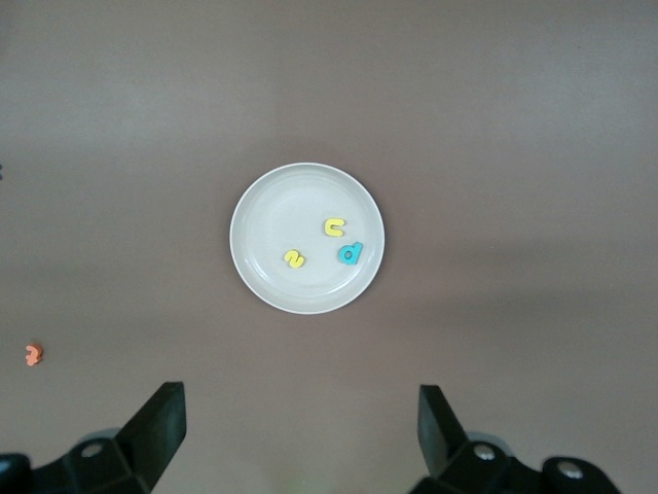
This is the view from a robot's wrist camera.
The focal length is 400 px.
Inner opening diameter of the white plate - 7.4 in
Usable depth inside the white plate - 0.6 in
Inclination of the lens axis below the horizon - 78 deg
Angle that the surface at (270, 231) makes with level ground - 3 deg
